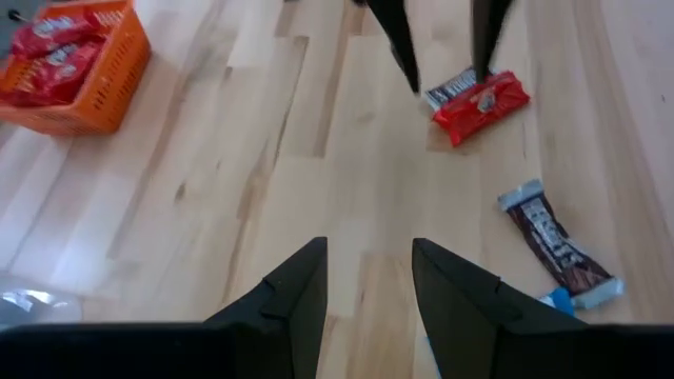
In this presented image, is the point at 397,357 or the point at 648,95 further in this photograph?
the point at 648,95

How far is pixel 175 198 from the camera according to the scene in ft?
1.012

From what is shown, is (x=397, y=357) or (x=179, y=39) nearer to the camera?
(x=397, y=357)

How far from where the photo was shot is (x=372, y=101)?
0.324 meters

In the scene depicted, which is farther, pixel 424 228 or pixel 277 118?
pixel 277 118

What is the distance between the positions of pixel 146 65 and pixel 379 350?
396mm

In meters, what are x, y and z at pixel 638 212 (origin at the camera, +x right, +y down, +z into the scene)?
(0.215, 0.014, 0.243)

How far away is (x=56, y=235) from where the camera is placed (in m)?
0.311

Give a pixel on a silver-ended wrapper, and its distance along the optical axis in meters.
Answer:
[450, 88], 0.308 meters

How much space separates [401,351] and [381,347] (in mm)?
13

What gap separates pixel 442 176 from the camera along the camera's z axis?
27.9 centimetres

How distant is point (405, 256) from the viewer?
0.255 meters

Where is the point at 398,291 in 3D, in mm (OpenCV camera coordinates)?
(42, 70, 245)

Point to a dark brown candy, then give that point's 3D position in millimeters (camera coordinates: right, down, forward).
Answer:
(553, 239), at (146, 32, 232)

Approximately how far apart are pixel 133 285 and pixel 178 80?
0.739 feet

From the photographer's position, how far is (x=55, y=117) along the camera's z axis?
32.0 cm

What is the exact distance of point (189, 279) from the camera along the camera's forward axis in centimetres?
27.2

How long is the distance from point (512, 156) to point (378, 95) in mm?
131

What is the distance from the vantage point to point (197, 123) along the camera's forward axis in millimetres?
345
